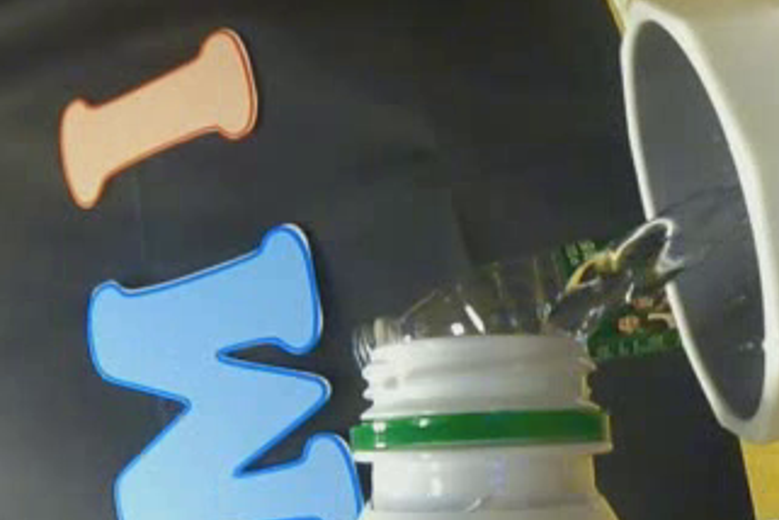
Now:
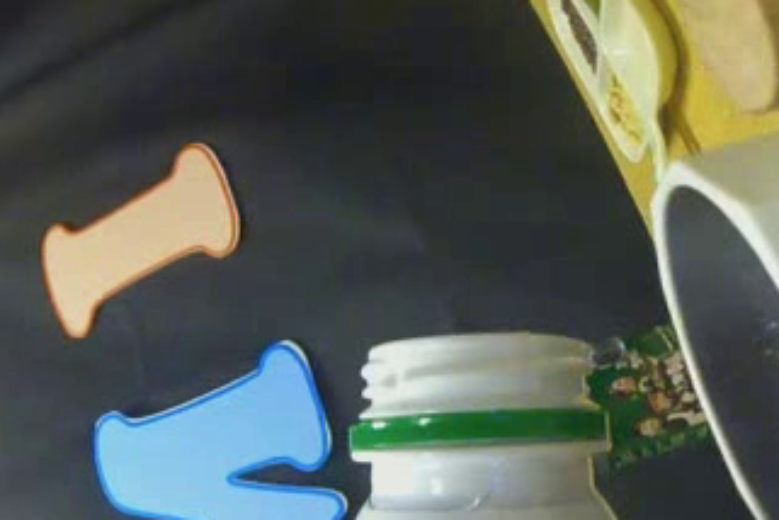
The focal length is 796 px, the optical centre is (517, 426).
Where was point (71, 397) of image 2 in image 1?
[71, 264]
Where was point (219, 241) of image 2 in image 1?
[235, 123]
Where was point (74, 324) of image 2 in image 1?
[83, 194]
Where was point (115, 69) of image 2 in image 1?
out of view
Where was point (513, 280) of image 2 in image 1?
[520, 183]
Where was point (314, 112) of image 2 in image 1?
[348, 7]
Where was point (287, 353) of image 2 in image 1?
[289, 235]
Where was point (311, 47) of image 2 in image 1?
out of view
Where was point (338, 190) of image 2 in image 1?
[358, 84]
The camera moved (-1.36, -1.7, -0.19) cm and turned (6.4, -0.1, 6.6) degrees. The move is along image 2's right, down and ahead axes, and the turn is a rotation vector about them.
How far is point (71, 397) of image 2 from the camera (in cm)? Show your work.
Match in image 1: (71, 264)
Lens distortion: too large to triangulate
Estimated depth ≈ 83.6 cm
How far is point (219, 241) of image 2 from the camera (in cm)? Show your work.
Match in image 1: (235, 123)
Lens distortion: too large to triangulate
Estimated depth ≈ 83.8 cm
